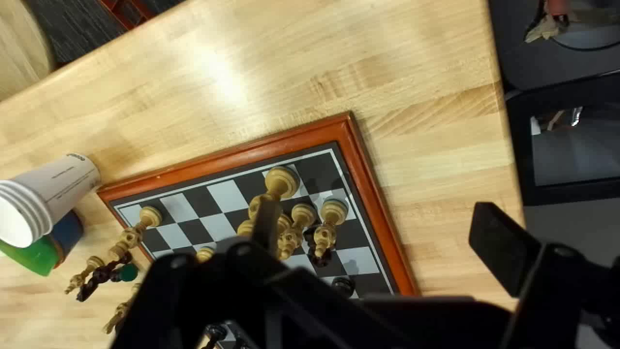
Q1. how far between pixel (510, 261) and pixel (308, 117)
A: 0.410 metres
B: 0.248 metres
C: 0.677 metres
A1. B

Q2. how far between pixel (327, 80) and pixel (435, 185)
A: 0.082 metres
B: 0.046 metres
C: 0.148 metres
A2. C

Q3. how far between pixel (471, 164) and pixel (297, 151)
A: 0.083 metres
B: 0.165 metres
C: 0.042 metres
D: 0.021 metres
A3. B

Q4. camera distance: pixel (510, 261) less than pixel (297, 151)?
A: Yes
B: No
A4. A

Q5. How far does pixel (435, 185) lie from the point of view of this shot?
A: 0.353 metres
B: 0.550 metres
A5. A

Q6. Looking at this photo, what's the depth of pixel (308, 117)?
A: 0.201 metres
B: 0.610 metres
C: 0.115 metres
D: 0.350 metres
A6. D

